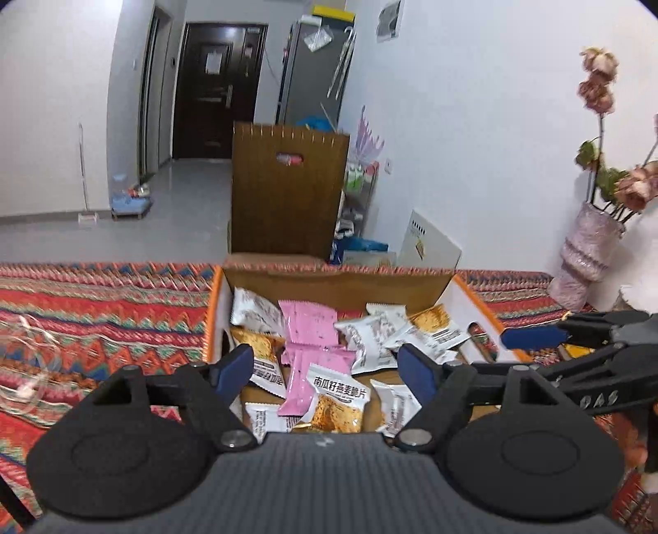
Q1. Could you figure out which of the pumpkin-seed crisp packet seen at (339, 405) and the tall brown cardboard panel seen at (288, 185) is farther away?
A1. The tall brown cardboard panel, I'd say.

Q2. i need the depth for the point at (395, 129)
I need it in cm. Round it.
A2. Close to 163 centimetres.

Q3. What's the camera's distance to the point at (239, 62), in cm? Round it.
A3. The point at (239, 62) sits about 342 centimetres away.

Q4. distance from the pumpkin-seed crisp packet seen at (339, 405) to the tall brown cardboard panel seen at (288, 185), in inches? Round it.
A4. roughly 34 inches

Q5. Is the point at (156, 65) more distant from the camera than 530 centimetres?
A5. nope

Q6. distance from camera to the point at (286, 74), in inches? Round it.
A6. Approximately 90 inches.

